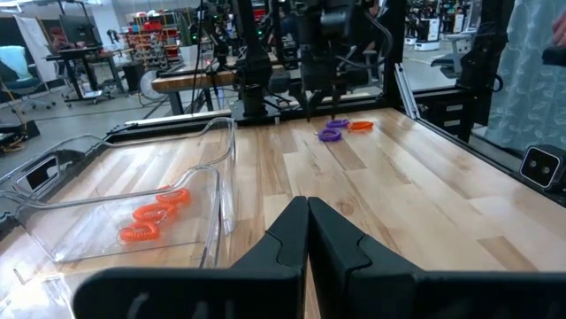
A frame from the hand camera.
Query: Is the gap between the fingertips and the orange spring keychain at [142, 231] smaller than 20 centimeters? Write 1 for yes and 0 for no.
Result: 0
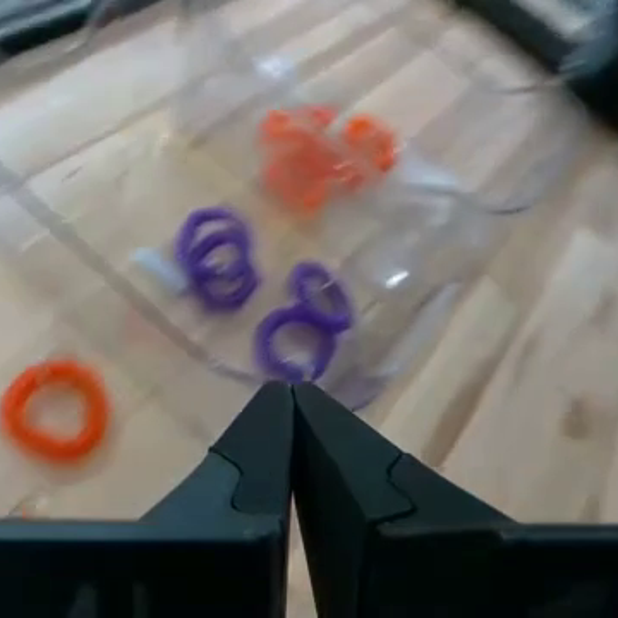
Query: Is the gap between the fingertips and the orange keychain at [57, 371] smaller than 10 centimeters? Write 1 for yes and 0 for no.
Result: 0
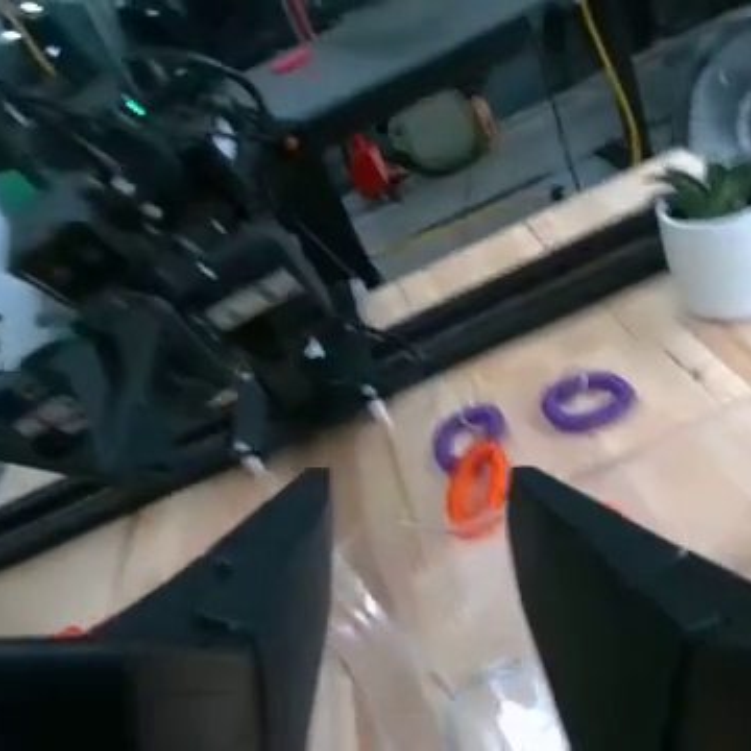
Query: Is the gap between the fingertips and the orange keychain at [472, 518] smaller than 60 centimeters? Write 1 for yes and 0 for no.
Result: 1
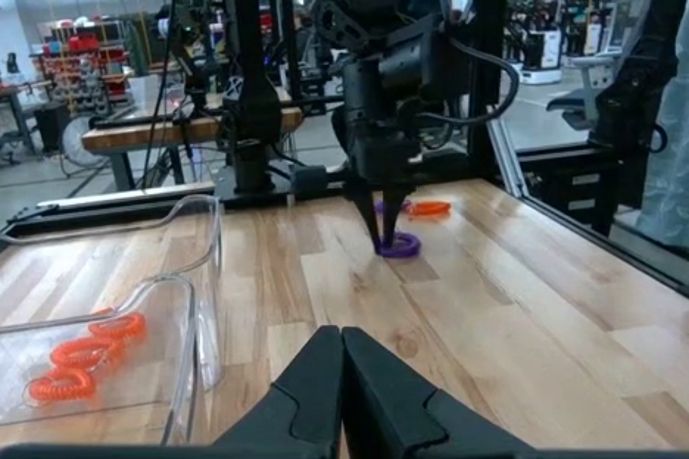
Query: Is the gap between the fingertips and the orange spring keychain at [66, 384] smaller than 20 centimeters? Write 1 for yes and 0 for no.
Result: 0
